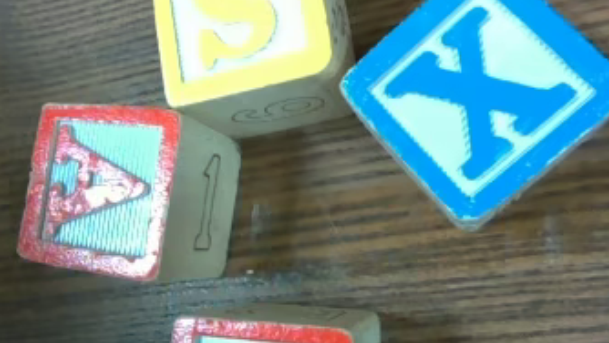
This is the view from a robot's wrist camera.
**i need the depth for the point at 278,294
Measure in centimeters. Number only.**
12.1

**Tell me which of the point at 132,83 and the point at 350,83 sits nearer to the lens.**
point at 350,83

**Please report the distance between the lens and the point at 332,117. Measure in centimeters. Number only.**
12.1

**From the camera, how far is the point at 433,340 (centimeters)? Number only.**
11.3

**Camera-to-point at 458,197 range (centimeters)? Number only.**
8.6

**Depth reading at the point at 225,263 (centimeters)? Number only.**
12.3

